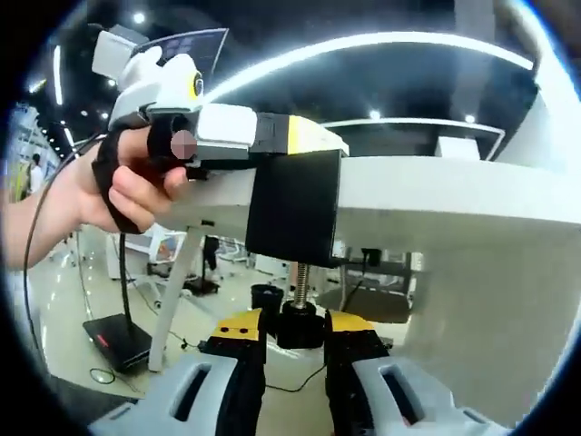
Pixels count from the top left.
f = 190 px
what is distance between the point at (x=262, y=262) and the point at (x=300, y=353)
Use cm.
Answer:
about 237cm
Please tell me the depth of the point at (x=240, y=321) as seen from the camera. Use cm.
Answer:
about 9cm
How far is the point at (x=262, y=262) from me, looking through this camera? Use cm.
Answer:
about 324cm
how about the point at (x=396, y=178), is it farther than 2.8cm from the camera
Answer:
yes
